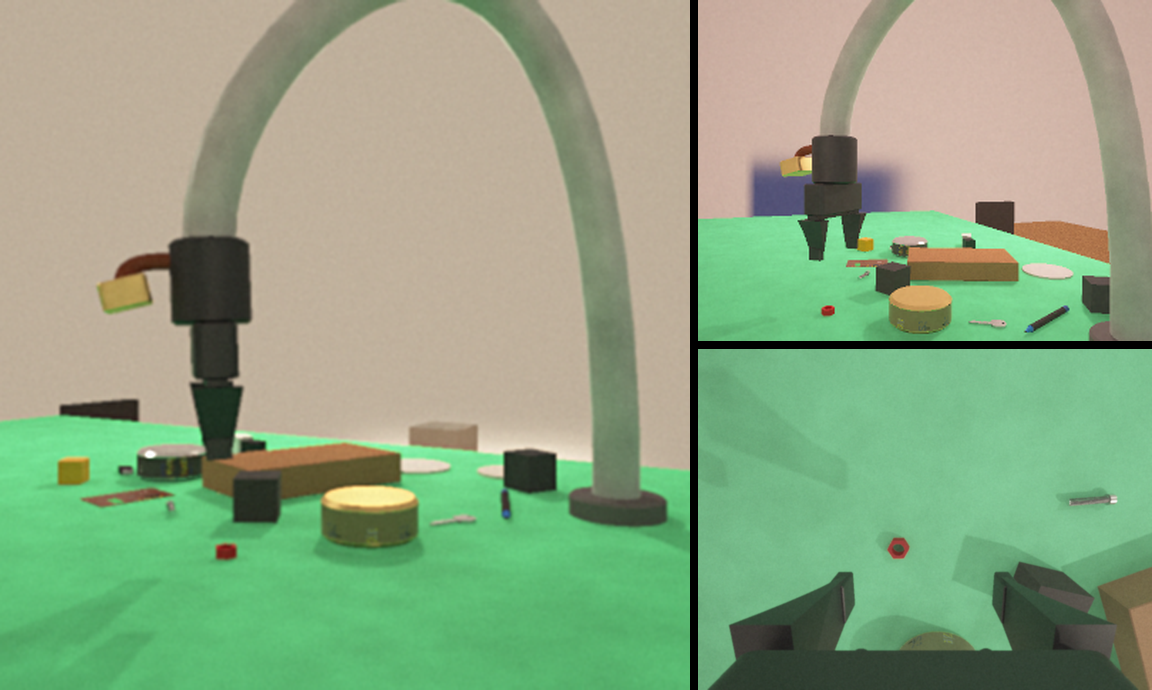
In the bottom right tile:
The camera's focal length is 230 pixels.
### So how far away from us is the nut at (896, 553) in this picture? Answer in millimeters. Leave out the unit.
200

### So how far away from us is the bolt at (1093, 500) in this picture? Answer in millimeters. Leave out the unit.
185

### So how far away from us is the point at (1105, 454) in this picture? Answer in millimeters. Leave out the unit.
183

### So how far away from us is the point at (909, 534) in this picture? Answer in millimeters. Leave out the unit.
201

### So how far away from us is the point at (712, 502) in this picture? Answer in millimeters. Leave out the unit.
196

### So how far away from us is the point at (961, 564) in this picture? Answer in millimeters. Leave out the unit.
207

